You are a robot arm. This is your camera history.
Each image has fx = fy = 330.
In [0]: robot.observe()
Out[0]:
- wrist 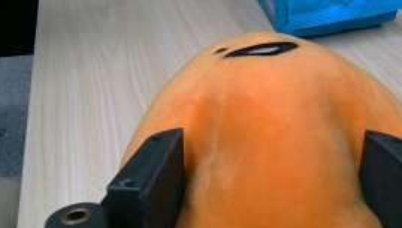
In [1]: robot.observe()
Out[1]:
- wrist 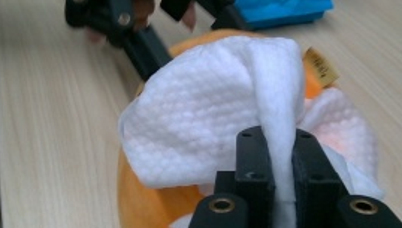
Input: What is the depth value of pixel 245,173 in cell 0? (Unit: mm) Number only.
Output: 83
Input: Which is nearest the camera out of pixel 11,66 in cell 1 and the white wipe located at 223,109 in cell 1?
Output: white wipe located at 223,109 in cell 1
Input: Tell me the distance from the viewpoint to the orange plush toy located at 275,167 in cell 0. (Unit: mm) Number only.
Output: 81
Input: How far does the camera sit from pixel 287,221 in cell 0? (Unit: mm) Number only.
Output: 76
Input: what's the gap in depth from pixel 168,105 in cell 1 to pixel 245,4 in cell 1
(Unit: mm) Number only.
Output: 220
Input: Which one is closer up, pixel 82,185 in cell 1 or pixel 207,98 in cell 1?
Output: pixel 207,98 in cell 1
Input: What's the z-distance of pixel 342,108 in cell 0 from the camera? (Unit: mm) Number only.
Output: 95
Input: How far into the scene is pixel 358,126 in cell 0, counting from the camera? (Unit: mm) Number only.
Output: 95
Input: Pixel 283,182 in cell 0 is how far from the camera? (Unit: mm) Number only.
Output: 79
